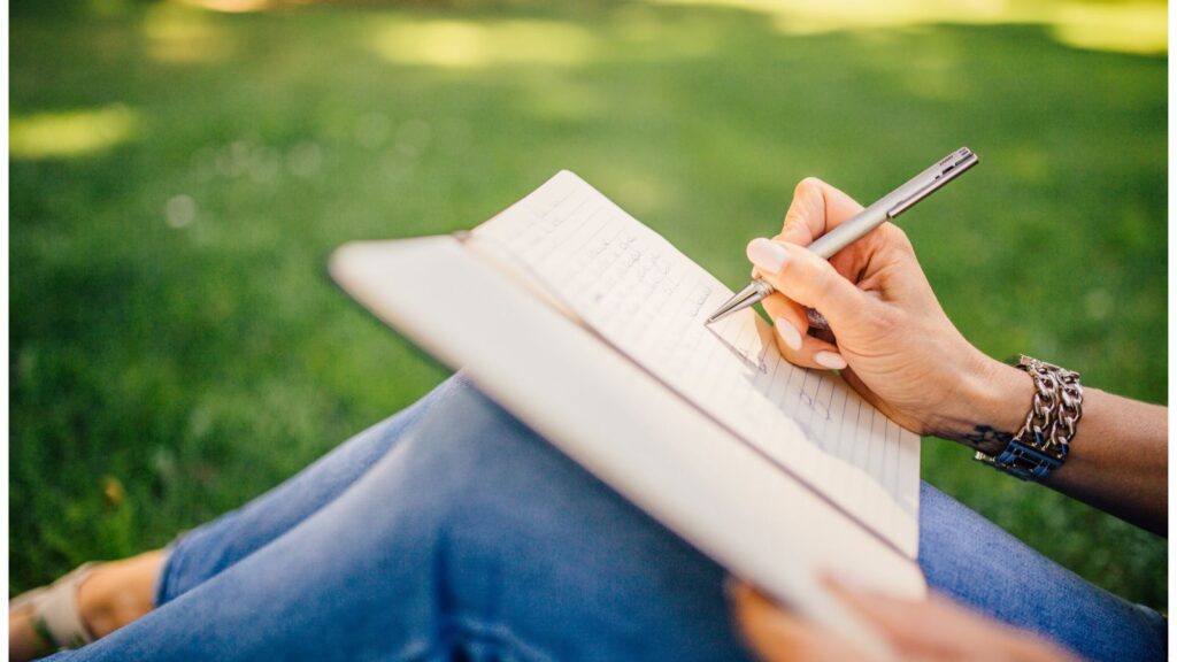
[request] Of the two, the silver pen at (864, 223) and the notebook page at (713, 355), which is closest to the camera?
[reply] The notebook page
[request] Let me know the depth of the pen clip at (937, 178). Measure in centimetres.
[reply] 44.4 centimetres
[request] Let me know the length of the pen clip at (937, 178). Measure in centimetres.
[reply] 4.3 centimetres
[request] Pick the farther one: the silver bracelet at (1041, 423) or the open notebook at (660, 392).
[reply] The silver bracelet
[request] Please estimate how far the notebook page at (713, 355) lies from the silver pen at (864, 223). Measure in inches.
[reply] 4.1 inches
